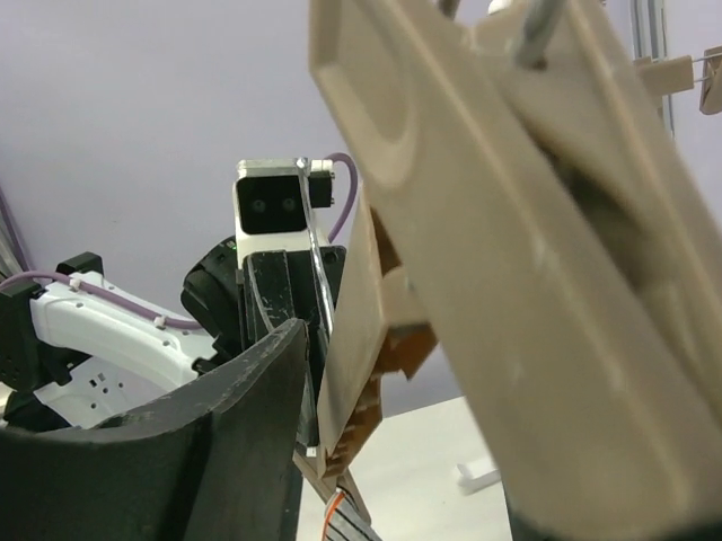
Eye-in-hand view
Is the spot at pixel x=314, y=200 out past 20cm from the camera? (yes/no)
yes
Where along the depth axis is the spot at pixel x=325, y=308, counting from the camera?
Maybe 27cm.
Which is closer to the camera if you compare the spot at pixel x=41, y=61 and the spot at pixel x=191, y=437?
The spot at pixel x=191, y=437, by the look of it.
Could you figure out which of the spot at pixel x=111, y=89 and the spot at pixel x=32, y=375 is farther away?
I'd go with the spot at pixel x=111, y=89.
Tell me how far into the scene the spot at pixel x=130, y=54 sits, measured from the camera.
71cm.
